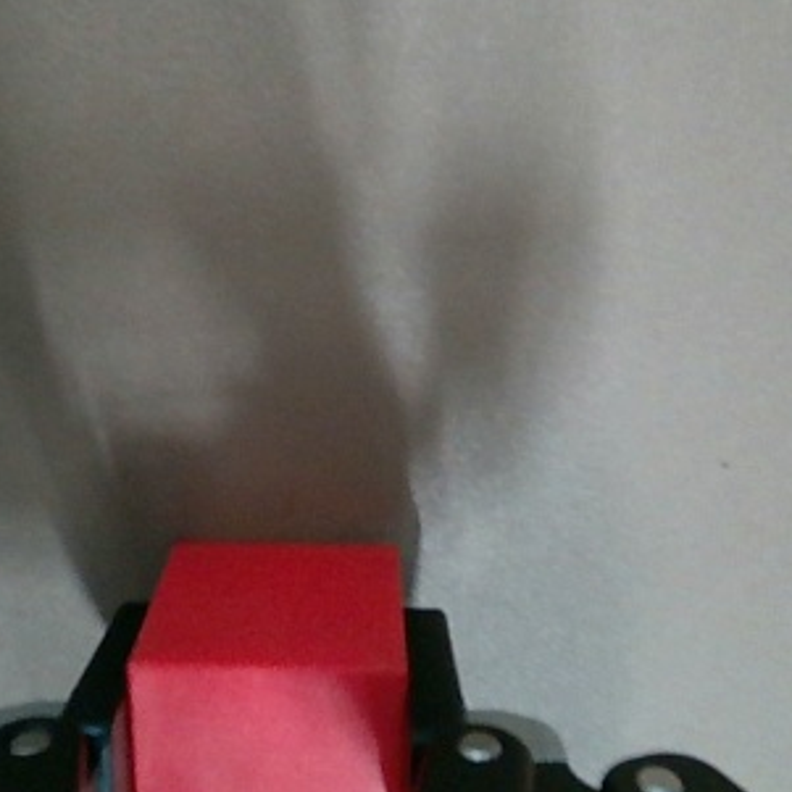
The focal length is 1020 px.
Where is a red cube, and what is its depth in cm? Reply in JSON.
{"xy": [269, 661], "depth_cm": 12.8}
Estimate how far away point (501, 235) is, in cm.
15.0
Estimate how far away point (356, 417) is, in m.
0.159
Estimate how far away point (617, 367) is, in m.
0.159
